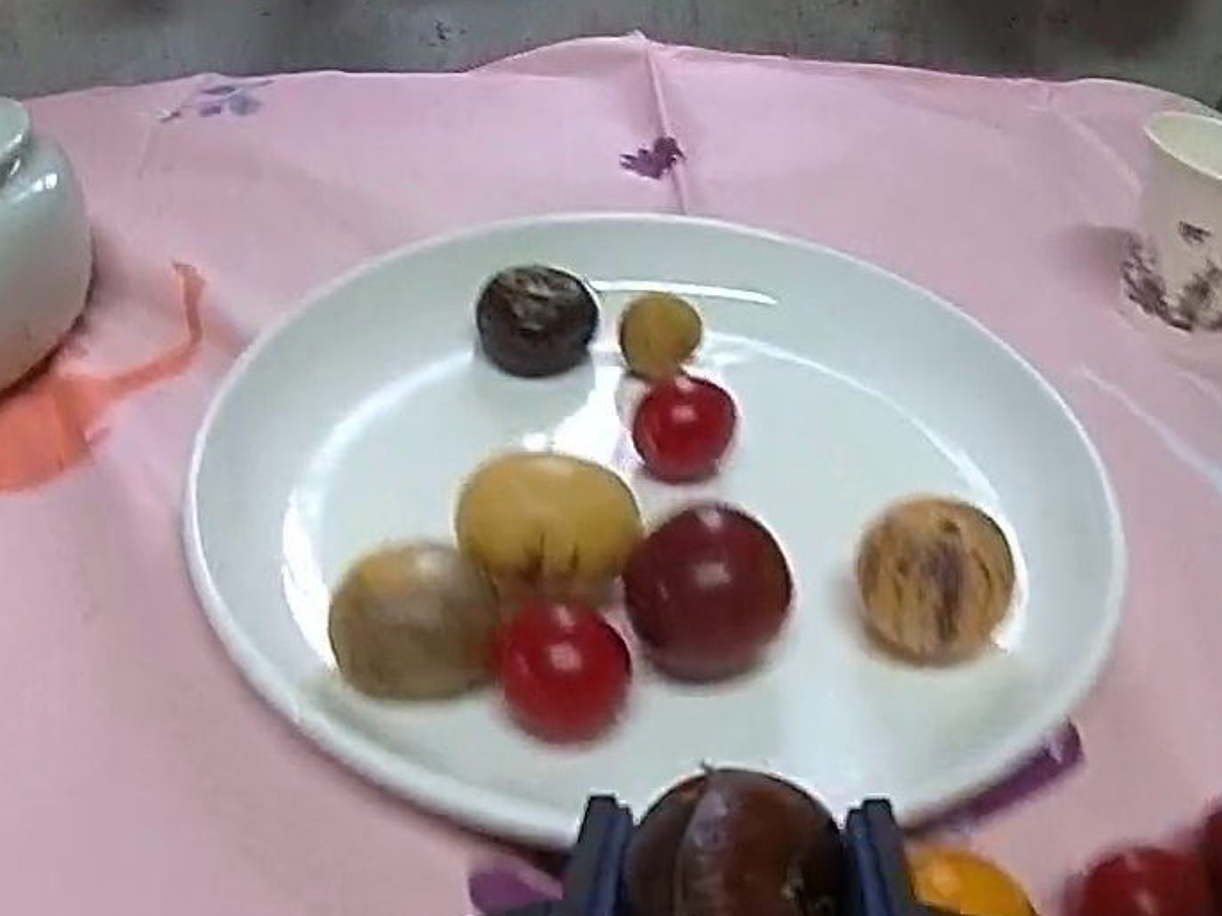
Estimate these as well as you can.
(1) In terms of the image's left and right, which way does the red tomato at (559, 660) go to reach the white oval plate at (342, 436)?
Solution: Left
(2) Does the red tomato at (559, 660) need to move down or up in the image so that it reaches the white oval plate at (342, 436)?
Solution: Up
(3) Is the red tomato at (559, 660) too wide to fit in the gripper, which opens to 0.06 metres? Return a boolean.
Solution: False
